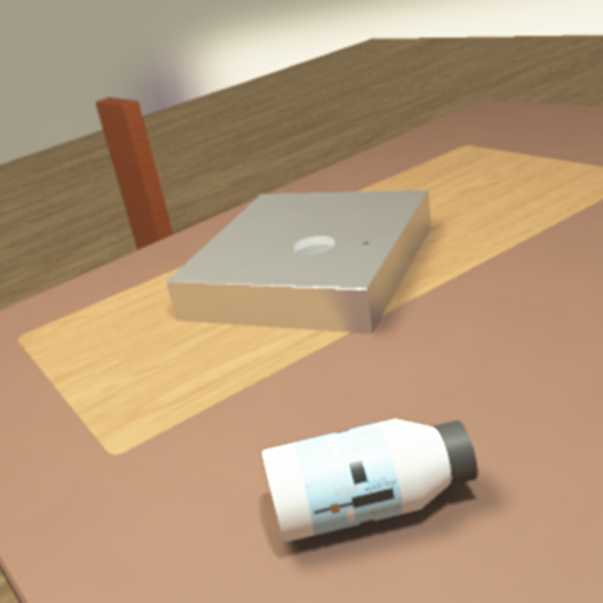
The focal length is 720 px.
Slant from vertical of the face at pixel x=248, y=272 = 90°
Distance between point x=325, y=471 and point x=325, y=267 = 23 cm
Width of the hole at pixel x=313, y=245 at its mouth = 4 cm
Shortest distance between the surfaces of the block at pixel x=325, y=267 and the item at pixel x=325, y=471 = 14 cm
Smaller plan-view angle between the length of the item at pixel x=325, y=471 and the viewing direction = 84°
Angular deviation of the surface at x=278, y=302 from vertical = 0°
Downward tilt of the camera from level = 28°
